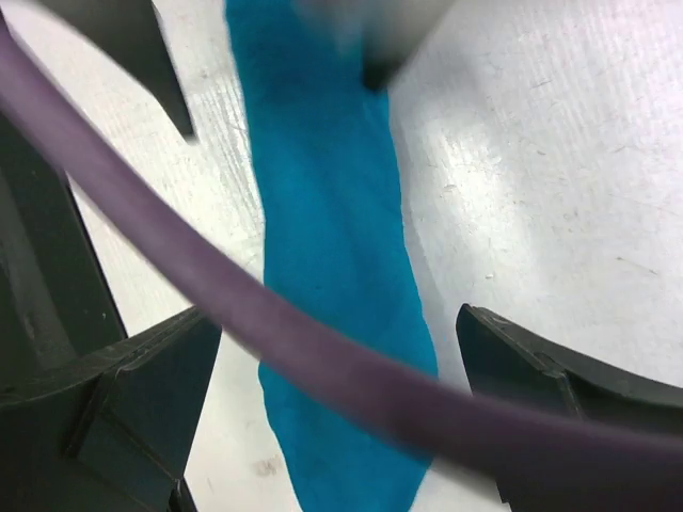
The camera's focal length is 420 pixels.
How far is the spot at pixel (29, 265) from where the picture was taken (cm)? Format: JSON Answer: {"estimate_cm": 26.9}
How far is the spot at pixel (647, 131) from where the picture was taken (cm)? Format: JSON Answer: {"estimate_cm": 21.3}
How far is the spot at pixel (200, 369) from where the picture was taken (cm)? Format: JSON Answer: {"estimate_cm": 13.2}
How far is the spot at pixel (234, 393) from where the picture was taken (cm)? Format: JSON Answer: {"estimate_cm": 25.9}
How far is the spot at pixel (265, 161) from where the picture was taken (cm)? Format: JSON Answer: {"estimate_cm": 20.9}
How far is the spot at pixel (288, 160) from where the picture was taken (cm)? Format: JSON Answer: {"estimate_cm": 20.6}
